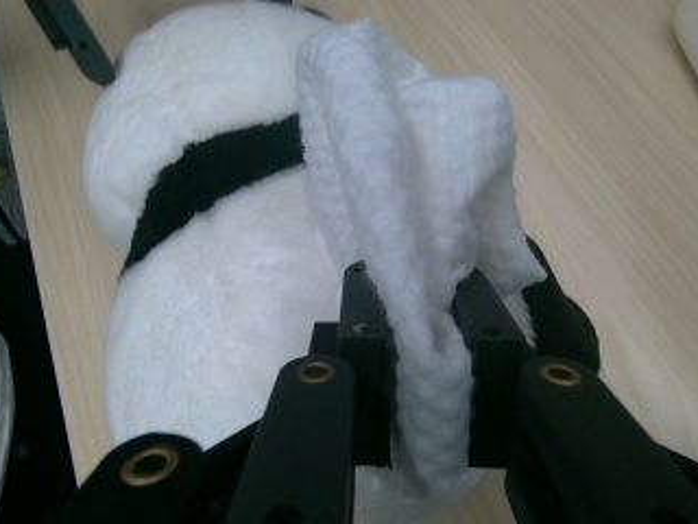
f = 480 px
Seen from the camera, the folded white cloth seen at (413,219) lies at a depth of 3.5 inches.
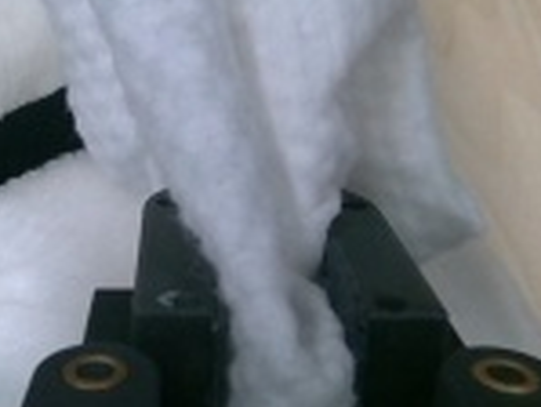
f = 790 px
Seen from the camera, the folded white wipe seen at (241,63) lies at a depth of 3.6 inches.
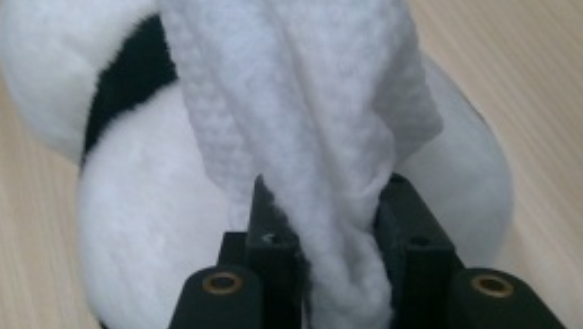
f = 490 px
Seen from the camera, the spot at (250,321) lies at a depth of 2.4 inches.
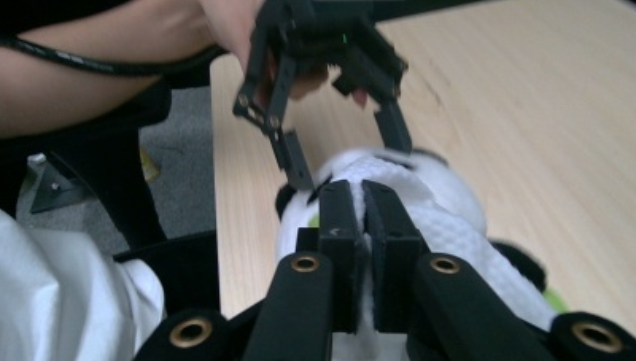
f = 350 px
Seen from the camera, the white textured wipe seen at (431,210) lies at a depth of 4.8 inches.
